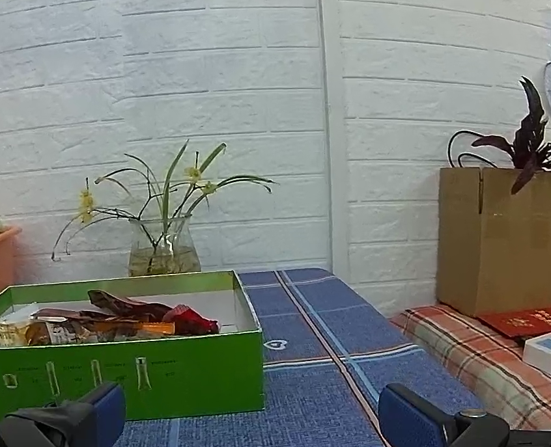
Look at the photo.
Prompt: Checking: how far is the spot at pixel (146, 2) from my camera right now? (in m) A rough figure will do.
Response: 0.77 m from the camera.

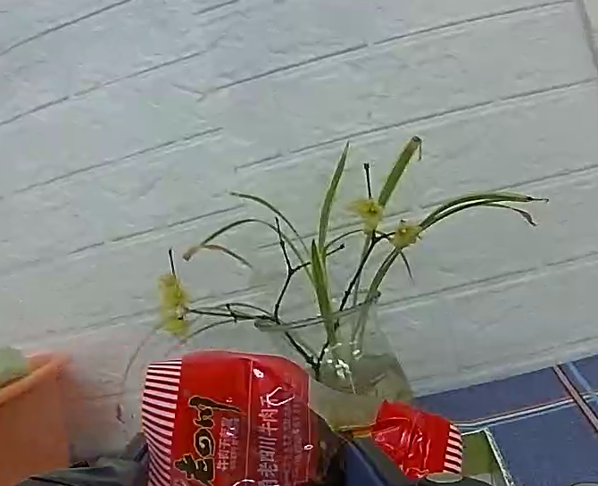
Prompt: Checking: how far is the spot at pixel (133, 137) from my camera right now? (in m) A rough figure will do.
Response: 0.62 m from the camera.

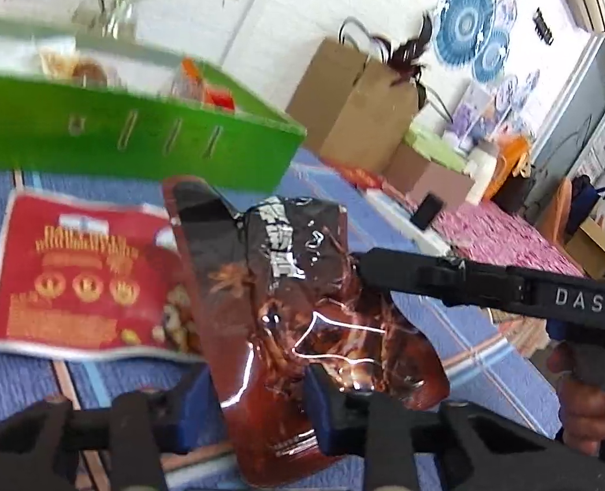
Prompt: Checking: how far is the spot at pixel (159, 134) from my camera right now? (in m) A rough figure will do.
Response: 0.29 m from the camera.

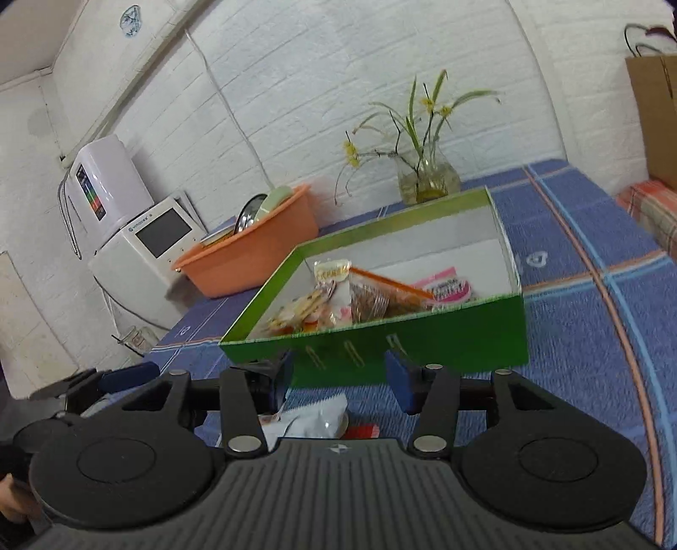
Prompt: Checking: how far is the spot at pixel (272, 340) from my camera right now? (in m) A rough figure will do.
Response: 0.26 m from the camera.

